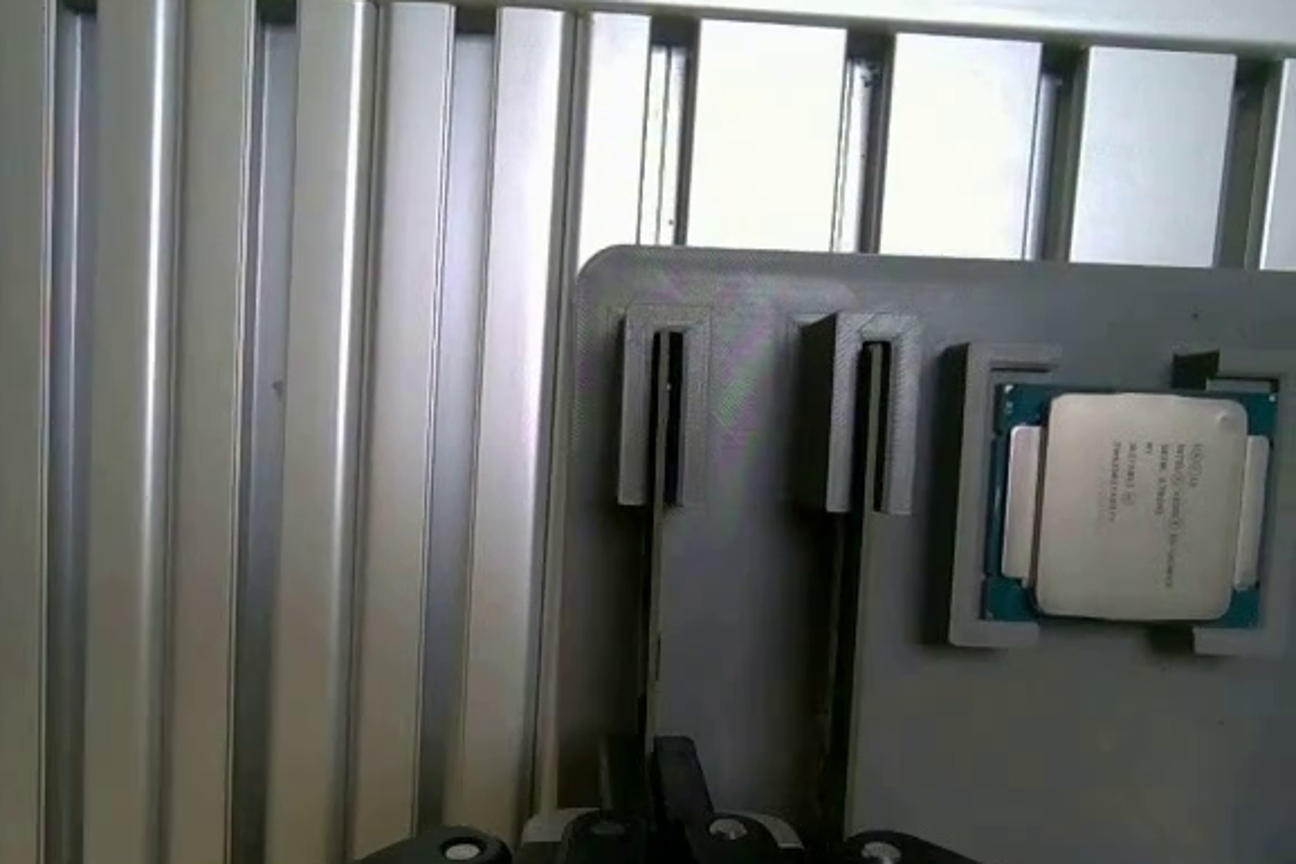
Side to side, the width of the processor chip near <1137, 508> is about 4 cm.
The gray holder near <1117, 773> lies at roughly 18 cm from the camera.
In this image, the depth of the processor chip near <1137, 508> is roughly 16 cm.
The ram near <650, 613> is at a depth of 17 cm.
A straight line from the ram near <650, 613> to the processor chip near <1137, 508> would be 9 cm long.
